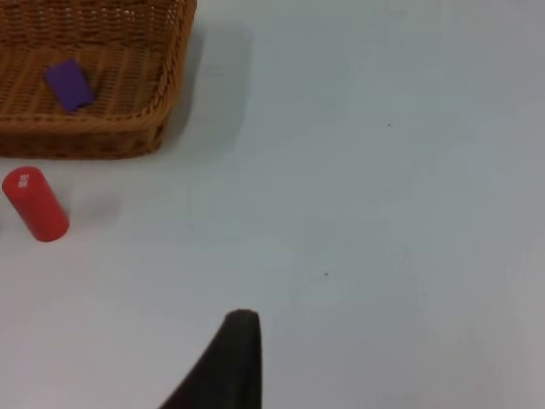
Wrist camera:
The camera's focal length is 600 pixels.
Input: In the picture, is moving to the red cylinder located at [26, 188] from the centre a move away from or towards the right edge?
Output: Away from.
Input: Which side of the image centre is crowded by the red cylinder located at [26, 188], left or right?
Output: Left.
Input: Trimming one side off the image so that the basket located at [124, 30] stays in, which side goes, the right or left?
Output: Right.
